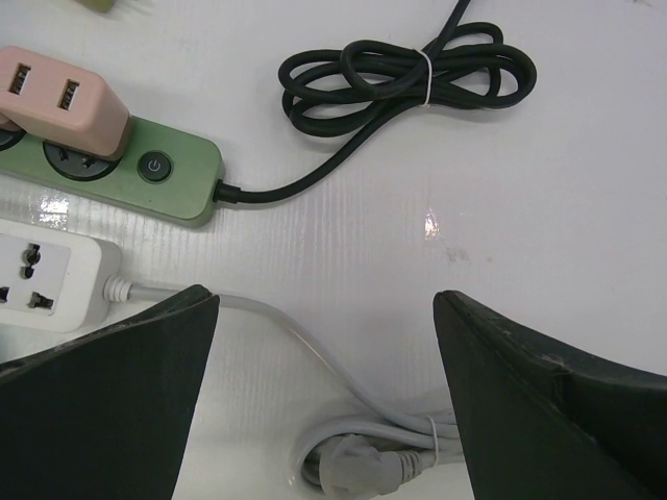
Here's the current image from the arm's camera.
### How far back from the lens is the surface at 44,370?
0.071 m

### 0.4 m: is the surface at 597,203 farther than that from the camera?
no

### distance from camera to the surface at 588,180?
0.298 m

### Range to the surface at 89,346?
0.087 m

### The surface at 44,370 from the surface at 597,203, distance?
0.339 m

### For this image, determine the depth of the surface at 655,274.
0.305 m

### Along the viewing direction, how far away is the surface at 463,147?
0.278 m

